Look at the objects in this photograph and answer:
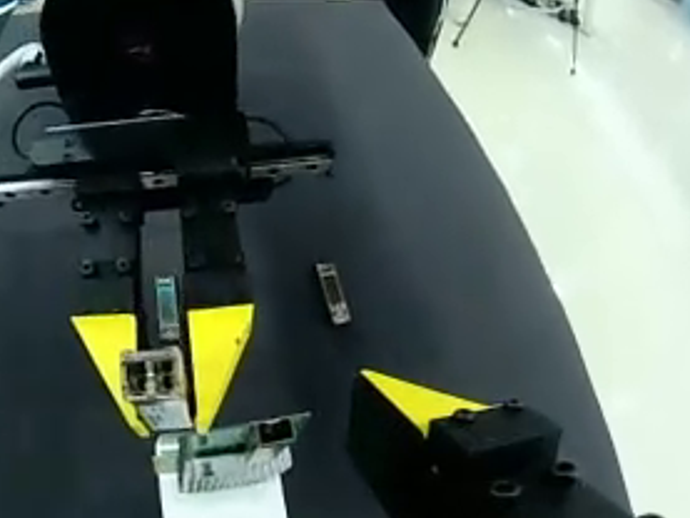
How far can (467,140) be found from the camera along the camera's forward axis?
1.850 ft

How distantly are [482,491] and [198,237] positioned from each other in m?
0.126

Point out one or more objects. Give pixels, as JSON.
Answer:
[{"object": "module", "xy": [158, 372]}]

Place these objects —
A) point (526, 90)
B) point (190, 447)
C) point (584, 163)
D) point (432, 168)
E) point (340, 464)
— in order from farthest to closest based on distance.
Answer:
1. point (526, 90)
2. point (584, 163)
3. point (432, 168)
4. point (340, 464)
5. point (190, 447)

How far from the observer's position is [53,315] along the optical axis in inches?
13.96

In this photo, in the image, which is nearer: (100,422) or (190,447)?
(190,447)

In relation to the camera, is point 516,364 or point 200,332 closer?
point 200,332

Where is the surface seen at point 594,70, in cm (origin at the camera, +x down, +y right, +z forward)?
(-87.9, 134.9, 238.8)

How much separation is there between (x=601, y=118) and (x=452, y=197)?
2.036m

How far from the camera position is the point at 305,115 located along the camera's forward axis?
0.531 metres

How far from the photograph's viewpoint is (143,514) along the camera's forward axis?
0.299 m

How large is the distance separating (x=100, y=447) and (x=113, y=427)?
0.056 ft

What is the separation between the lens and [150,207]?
0.190m

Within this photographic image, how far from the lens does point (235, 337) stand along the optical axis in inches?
6.15

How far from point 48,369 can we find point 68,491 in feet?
0.308

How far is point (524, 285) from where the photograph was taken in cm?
47.3

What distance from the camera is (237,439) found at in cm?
24.0

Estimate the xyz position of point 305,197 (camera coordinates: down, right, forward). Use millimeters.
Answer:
(-55, -36, 472)
